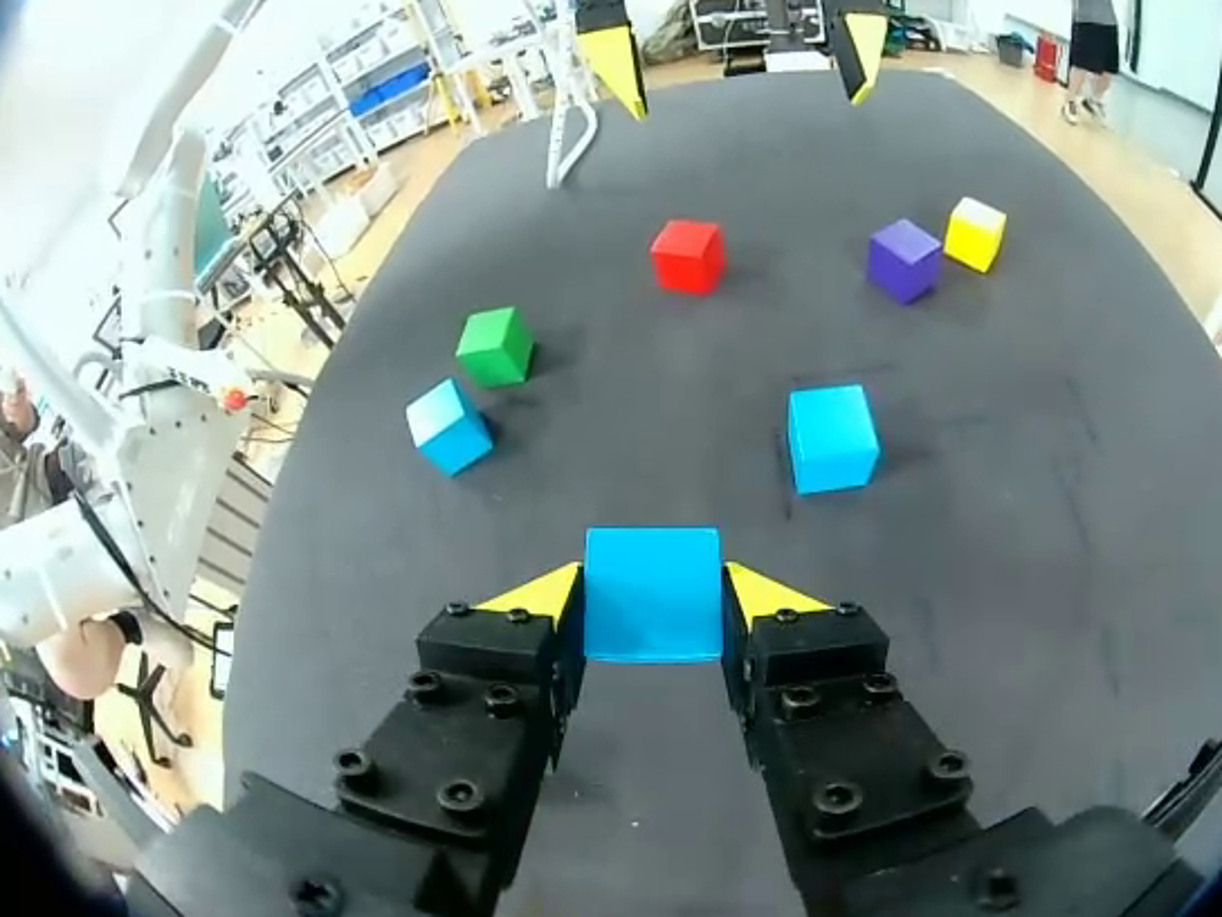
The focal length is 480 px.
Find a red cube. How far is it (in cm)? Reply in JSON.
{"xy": [688, 255], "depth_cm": 24.6}
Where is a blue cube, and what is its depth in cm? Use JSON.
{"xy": [832, 430], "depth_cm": 16.6}
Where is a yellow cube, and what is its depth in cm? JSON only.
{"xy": [973, 234], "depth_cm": 22.5}
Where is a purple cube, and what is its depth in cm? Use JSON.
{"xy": [904, 266], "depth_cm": 21.8}
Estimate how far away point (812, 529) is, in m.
0.175
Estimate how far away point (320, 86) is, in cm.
283.1
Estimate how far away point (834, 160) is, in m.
0.336
